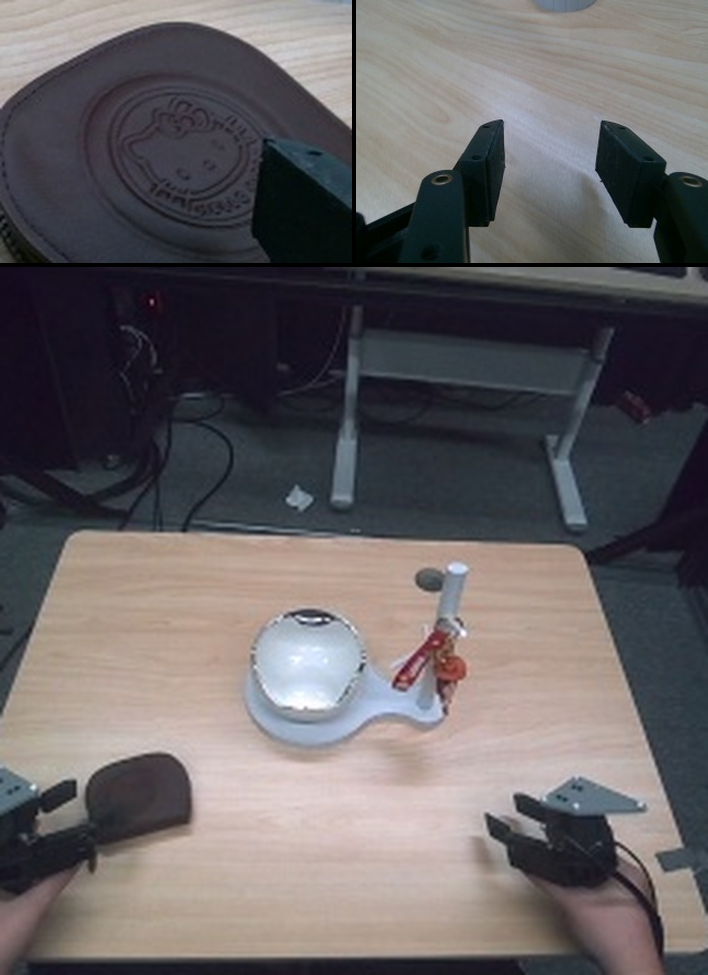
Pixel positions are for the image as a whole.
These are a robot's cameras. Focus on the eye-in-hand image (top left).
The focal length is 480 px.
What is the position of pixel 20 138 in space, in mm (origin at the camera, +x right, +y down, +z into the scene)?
(-41, 2, 121)

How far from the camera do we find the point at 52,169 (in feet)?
0.391

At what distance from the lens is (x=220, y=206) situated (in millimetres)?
130

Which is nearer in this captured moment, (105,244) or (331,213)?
(331,213)

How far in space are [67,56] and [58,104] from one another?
5.9 centimetres

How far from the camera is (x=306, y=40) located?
249 millimetres

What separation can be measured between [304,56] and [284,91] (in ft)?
0.261

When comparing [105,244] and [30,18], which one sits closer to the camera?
[105,244]

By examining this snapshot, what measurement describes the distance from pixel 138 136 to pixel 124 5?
0.104 metres

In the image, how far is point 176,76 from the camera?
155 millimetres

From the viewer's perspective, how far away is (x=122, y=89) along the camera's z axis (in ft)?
0.473

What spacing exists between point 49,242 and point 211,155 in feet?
0.174

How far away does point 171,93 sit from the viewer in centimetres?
15.0

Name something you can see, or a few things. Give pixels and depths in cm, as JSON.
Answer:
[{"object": "brown leather coin pouch", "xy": [167, 197], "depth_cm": 12.6}]

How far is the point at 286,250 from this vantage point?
95 millimetres

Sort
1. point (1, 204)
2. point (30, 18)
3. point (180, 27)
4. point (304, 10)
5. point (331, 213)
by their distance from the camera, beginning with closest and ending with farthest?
point (331, 213) < point (1, 204) < point (180, 27) < point (30, 18) < point (304, 10)

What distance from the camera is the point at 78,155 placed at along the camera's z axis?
0.124 meters

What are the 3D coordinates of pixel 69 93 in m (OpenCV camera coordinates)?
(-0.031, -0.011, 0.136)
